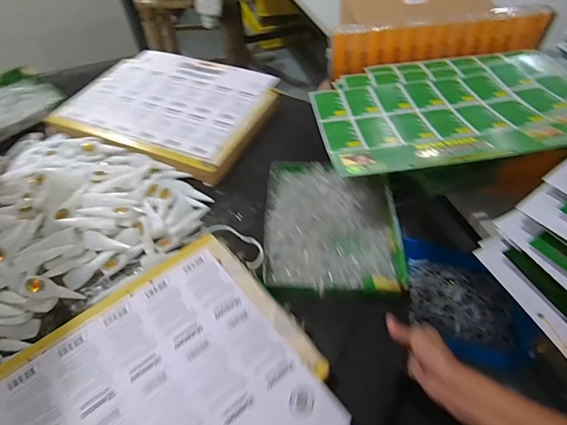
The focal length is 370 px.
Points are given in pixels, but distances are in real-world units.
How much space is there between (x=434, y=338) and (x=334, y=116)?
1.389 feet

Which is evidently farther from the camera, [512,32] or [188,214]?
[512,32]

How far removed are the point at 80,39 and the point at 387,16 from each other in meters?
2.015

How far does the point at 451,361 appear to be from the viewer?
454mm

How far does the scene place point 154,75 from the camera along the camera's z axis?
2.926ft

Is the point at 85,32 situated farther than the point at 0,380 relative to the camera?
Yes

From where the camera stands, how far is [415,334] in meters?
0.489

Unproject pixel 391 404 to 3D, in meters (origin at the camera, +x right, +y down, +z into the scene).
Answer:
(0.140, 0.249, 0.483)

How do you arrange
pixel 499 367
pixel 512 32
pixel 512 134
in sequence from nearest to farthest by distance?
pixel 512 134 < pixel 512 32 < pixel 499 367

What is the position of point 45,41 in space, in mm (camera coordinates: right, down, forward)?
(-1418, -1021, 2220)

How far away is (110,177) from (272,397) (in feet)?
1.561

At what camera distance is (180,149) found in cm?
72.1

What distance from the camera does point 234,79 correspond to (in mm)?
879

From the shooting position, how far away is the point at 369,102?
72.7cm

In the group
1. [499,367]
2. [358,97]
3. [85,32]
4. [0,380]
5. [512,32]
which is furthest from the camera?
[85,32]

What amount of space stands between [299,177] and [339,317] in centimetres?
26.9

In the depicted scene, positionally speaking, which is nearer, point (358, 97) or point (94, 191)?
point (94, 191)

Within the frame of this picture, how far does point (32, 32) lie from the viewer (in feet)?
7.156

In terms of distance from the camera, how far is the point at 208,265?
0.554m

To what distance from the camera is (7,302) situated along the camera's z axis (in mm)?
539

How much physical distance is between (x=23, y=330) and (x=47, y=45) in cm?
231.8

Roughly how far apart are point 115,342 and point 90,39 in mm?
2341

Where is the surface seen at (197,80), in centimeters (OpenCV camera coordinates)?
(-20.0, -30.8, 87.1)
